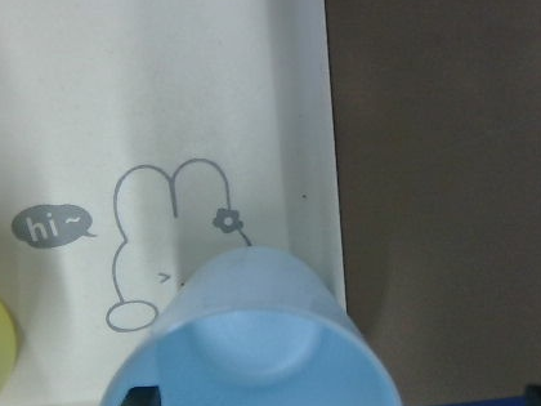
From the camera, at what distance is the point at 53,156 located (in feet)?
0.685

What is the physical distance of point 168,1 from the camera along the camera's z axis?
0.198 meters

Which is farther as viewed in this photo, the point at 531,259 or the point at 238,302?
the point at 531,259

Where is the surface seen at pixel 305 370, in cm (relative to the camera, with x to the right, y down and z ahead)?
(1.3, 6.0, 21.6)

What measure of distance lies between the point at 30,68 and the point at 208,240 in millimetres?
83

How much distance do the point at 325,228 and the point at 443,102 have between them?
0.062 metres

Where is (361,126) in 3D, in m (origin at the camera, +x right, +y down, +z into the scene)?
(0.032, -0.027, 0.210)

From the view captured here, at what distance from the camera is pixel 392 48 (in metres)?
0.204

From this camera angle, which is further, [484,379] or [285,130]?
[484,379]

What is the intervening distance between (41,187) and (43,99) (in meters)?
0.030

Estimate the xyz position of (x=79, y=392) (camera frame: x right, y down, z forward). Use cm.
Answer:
(-7.1, 7.1, 23.0)

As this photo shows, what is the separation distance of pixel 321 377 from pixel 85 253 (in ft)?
0.308

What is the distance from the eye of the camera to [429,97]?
20.9cm

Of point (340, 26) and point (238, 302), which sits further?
point (340, 26)

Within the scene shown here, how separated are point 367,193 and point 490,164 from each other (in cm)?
4.7

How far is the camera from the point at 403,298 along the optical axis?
226mm

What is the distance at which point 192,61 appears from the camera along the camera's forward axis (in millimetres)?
203

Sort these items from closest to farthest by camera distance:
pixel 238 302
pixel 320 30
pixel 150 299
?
pixel 238 302 < pixel 320 30 < pixel 150 299

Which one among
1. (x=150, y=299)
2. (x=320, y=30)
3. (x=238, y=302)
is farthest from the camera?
(x=150, y=299)

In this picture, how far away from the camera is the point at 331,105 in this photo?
209 mm

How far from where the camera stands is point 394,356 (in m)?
0.231

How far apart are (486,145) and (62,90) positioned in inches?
5.90

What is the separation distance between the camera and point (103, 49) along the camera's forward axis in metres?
0.201
